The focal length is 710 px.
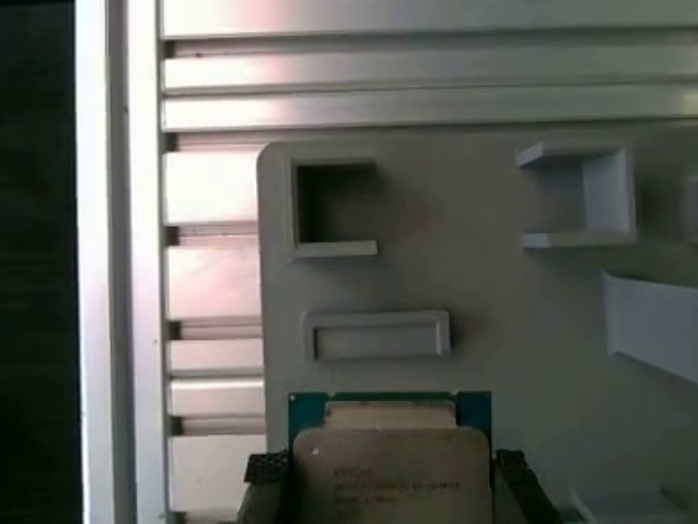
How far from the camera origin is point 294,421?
169 mm

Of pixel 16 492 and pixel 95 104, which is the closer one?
pixel 95 104

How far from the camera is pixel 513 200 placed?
29.2cm

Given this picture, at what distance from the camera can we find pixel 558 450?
295mm

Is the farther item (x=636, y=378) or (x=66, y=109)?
(x=66, y=109)

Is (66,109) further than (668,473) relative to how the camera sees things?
Yes

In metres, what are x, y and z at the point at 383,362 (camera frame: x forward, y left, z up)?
(0.292, -0.014, -0.040)

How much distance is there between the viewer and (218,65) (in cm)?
29.7

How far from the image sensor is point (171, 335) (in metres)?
0.30

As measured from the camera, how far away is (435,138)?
292 mm

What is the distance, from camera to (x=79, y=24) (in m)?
0.29

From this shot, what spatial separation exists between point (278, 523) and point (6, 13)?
4.037 ft

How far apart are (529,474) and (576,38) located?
212 mm

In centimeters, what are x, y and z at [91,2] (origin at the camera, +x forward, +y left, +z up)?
(29.4, 11.1, 11.1)

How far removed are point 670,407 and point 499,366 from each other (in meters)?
0.07

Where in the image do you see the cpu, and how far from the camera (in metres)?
[392,515], 0.156 metres

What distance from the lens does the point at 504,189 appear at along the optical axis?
0.956 feet

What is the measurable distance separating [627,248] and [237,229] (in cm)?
16.3
